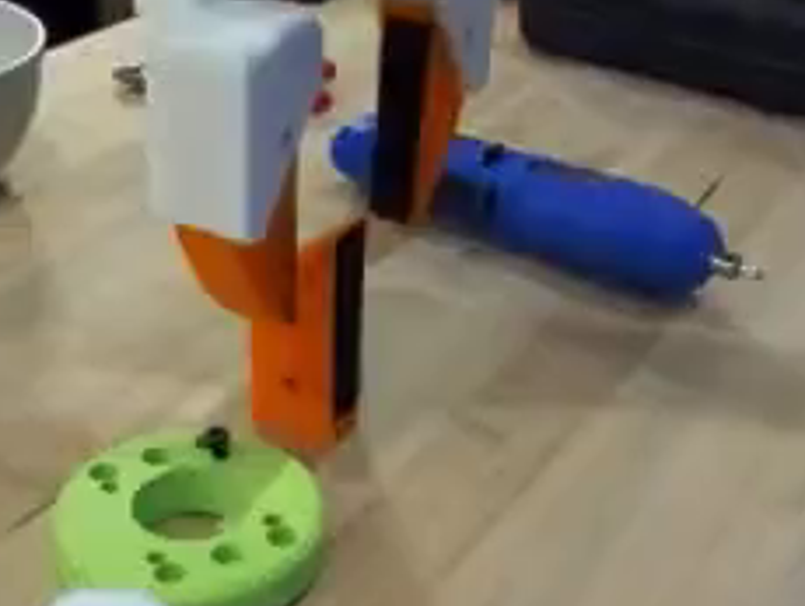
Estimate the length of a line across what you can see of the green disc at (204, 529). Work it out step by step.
Actual size ≈ 8.9 cm
Opposite edges: (72, 480), (318, 571)
Size in pixels = sqrt((318 - 72)^2 + (571 - 480)^2) = 262 px
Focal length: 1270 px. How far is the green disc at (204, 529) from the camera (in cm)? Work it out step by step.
Distance = focal length * actual size / size in pixels = 1270 * 8.9 / 262 = 43.1 cm
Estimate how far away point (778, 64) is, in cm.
76.6
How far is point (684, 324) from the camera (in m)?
0.57
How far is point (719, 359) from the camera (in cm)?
54.6
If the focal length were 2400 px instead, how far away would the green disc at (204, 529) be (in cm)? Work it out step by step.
Distance = focal length * actual size / size in pixels = 2400 * 8.9 / 262 = 81.5 cm
